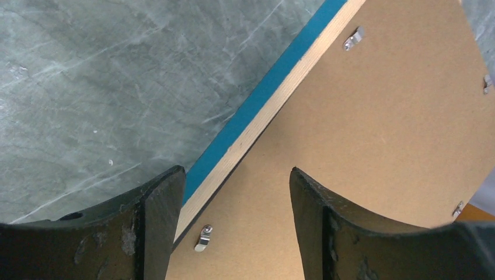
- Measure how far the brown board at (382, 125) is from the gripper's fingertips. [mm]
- ~160 mm
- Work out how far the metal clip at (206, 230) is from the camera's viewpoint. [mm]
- ~191 mm
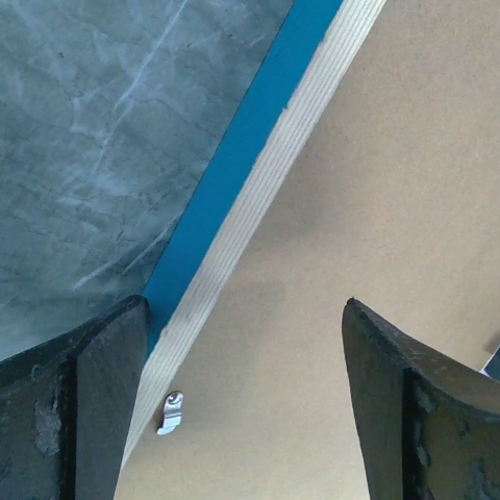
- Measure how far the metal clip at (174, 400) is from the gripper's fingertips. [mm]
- ~63 mm
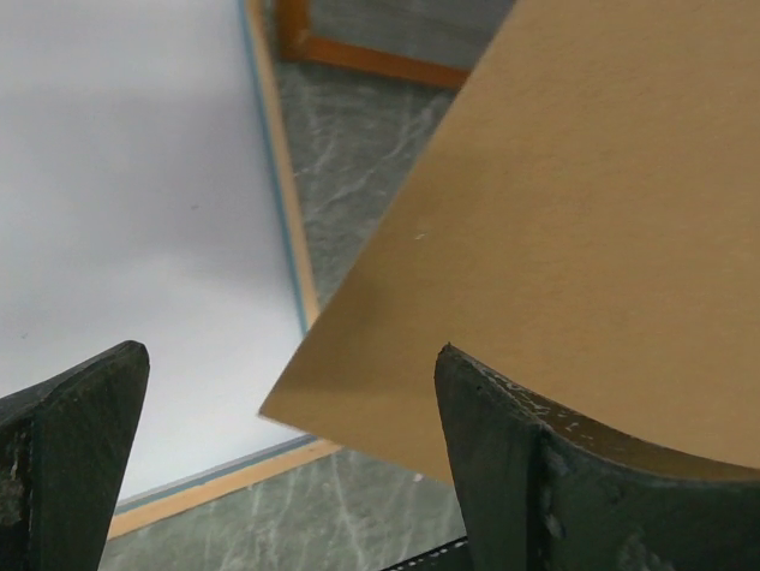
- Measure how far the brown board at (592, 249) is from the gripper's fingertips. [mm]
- ~98 mm
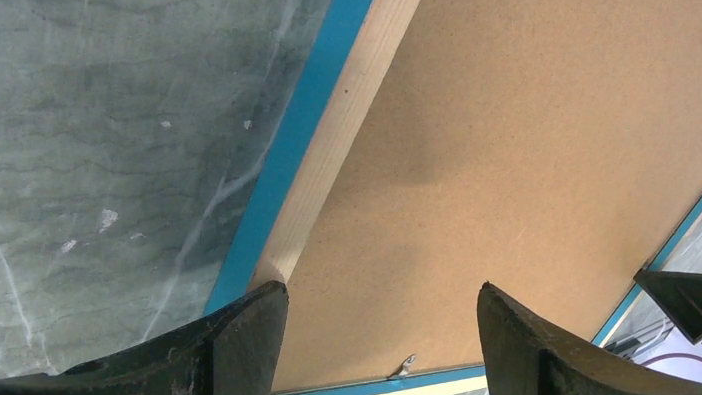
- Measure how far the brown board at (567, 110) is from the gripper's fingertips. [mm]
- ~136 mm
